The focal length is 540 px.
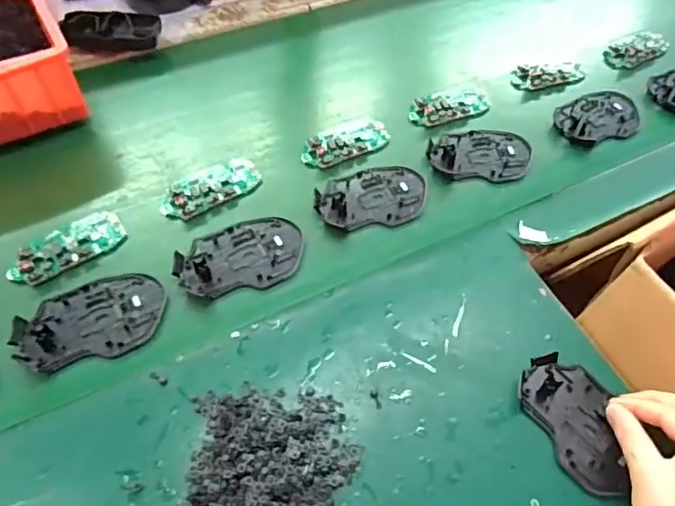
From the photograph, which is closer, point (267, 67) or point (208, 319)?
point (208, 319)

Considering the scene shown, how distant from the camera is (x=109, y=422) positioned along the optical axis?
41.5 centimetres

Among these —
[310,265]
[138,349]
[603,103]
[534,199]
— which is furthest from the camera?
[603,103]

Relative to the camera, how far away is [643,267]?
1.374 feet

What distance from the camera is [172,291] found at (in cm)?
47.6

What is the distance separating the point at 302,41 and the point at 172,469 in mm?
555

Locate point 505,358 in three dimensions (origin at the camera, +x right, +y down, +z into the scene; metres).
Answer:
(0.142, 0.089, 0.446)

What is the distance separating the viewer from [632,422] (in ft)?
1.265

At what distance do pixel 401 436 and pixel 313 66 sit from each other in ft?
1.596

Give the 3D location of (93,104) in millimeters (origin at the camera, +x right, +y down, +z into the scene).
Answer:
(-265, -161, 603)

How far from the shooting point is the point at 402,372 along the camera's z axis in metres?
0.437

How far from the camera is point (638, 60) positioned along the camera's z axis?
26.80 inches

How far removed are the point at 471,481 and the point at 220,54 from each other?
0.575m

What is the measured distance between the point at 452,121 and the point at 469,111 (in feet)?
0.079

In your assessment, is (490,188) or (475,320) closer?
(475,320)

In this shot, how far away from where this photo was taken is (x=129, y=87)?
2.092 feet

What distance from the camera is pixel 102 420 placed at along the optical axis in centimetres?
41.6

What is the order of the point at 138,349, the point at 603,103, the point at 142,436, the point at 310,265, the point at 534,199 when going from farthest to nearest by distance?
the point at 603,103
the point at 534,199
the point at 310,265
the point at 138,349
the point at 142,436

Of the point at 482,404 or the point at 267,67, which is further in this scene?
the point at 267,67

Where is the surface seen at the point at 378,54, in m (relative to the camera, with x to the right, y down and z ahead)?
(0.055, -0.267, 0.722)

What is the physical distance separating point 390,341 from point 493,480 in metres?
0.132

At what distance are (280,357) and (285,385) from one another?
0.025 m

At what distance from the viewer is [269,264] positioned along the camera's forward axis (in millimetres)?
495
